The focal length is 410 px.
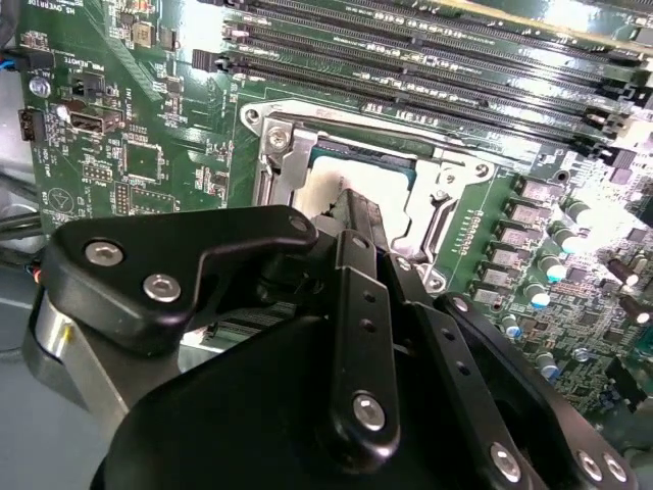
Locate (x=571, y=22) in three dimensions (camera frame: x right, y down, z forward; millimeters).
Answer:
(85, -75, 137)

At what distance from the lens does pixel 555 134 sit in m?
0.153

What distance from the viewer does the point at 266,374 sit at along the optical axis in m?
0.073

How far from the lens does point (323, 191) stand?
16.7cm

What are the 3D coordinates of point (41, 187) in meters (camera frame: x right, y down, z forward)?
(-0.133, -0.025, 0.187)

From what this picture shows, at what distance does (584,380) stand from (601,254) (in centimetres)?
7.6

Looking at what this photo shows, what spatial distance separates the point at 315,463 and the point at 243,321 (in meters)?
0.153

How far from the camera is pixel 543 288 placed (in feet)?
0.601

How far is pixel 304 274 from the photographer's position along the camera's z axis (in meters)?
0.113

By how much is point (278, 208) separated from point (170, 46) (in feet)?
0.284

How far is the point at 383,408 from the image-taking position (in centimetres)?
6.6

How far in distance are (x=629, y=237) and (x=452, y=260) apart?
7.4 cm

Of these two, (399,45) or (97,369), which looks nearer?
(97,369)

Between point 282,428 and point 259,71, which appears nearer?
point 282,428

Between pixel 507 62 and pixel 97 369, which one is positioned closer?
pixel 97 369

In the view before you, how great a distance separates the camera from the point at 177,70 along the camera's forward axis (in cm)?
15.7

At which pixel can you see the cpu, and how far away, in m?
(352, 168), 0.160 m

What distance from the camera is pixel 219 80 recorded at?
0.157 meters
